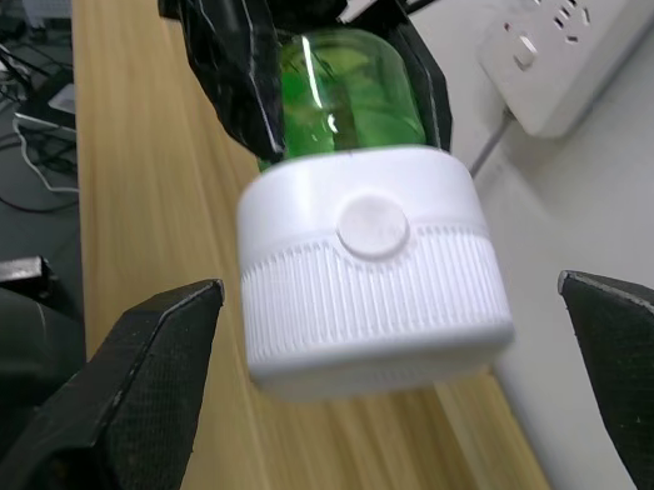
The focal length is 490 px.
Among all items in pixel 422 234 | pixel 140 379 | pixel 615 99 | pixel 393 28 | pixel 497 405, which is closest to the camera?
pixel 140 379

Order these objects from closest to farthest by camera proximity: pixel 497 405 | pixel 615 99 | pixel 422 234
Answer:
pixel 422 234 < pixel 615 99 < pixel 497 405

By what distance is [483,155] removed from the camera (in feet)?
1.132

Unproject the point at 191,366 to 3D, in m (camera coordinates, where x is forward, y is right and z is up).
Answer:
(0.084, -0.023, -0.021)

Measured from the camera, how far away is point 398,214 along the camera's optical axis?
9.4 cm

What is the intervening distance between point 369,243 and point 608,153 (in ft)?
0.790

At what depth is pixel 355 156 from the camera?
102 mm

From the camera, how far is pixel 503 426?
0.355 m

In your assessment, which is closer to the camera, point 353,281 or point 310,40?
point 353,281

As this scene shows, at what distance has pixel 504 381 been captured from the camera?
0.392 meters

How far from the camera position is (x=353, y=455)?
1.056 feet

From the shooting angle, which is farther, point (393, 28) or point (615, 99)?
point (615, 99)

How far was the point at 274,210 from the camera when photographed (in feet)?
0.325

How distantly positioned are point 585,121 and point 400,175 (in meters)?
0.233

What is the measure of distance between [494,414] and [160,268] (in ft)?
0.905

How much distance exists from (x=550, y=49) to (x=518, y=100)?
0.116ft

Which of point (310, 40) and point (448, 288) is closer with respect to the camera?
point (448, 288)

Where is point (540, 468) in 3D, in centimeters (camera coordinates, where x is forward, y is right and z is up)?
(35.2, 15.9, -16.6)

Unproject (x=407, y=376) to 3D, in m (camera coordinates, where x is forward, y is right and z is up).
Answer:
(0.098, 0.016, -0.027)

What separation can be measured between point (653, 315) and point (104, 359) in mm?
83

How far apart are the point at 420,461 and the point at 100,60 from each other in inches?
18.96

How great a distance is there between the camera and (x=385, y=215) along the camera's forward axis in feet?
0.306

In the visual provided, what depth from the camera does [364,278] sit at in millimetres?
88
